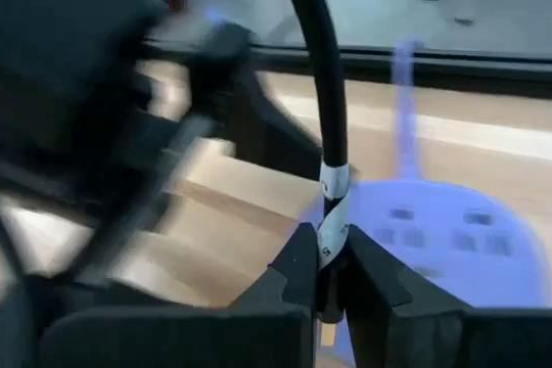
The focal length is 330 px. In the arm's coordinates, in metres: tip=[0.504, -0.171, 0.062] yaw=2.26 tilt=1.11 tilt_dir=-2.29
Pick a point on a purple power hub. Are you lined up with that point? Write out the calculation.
Purple power hub: pixel (450, 231)
Going straight down, the gripper lands at: (366, 315)
Gap right in the picture ≈ 0.045 m
Gap up in the picture ≈ 0.021 m
Picture right, in the arm's axes = (cos(yaw), sin(yaw)) = (cos(2.26), sin(2.26)) = (-0.636, 0.772)
Picture up, in the arm's axes = (-sin(yaw), cos(yaw)) = (-0.772, -0.636)
Move = gap right · picture right + gap up · picture up = 0.045 · (-0.636, 0.772) + 0.021 · (-0.772, -0.636) = (-0.045, 0.021) m
New position = tip + move = (0.504, -0.171) + (-0.045, 0.021) = (0.459, -0.150) m
Distance to move = √((-0.045)² + 0.021²) = 0.050 m
Lined up (within 0.02 m)? 0.050 ≥ 0.02, so no
